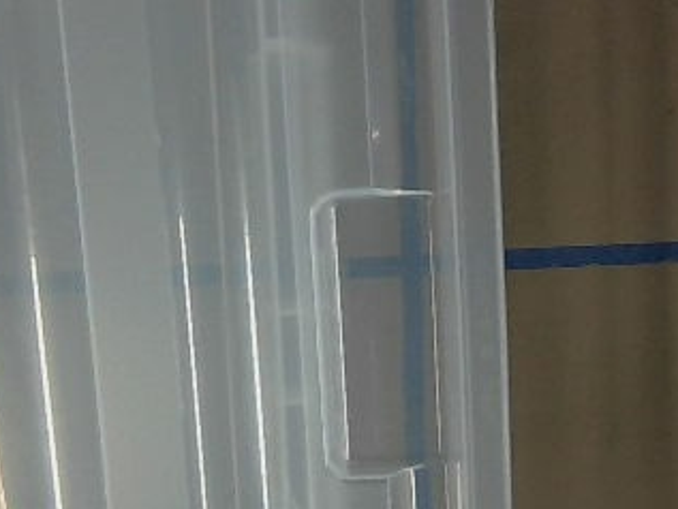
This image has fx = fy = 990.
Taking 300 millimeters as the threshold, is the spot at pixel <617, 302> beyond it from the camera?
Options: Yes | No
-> Yes
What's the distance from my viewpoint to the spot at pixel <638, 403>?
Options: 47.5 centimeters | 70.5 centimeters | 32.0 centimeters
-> 47.5 centimeters
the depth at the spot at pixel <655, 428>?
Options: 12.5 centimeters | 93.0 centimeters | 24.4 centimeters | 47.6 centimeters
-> 47.6 centimeters
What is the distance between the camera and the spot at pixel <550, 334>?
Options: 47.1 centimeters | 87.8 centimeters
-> 47.1 centimeters
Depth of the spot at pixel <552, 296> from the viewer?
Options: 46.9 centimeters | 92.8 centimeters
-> 46.9 centimeters
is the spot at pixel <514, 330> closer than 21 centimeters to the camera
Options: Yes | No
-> No
